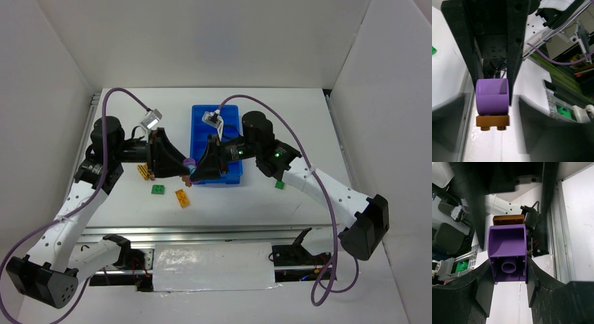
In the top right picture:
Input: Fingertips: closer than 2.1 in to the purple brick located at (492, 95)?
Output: Yes
